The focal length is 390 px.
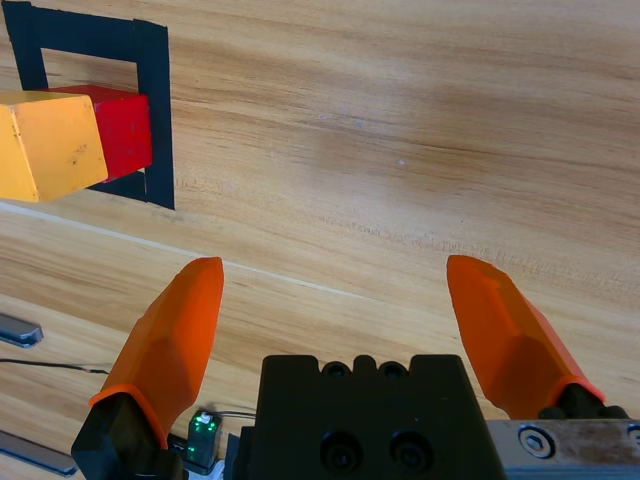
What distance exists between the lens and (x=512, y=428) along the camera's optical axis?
7.3cm

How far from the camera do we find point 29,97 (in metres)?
0.17

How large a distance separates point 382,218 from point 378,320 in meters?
0.07

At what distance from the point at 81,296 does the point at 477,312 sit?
302 millimetres

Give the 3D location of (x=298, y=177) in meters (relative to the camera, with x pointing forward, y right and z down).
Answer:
(0.216, -0.012, -0.039)

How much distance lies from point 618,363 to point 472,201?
128 mm

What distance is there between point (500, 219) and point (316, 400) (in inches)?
6.35

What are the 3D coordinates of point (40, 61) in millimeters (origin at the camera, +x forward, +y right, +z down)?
(225, -162, -108)

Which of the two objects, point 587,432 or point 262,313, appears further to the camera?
point 262,313

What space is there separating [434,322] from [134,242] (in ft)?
0.67

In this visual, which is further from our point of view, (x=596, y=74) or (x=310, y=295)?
(x=310, y=295)

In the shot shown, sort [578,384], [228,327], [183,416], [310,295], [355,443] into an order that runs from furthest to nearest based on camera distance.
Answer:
[183,416] → [228,327] → [310,295] → [578,384] → [355,443]

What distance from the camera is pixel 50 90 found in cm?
20.8

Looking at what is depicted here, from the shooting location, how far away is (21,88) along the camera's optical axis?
0.24 m

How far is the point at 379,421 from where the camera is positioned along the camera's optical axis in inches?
2.73

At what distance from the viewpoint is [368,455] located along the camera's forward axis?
0.210 ft

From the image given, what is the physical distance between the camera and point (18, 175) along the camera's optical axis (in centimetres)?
16.1

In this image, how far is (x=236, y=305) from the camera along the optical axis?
0.886 feet

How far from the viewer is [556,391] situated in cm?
8.9

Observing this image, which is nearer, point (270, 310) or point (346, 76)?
point (346, 76)

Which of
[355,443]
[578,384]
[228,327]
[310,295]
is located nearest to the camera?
[355,443]

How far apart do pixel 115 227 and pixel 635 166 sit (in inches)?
11.67

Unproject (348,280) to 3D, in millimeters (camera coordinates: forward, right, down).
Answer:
(238, 17, 19)
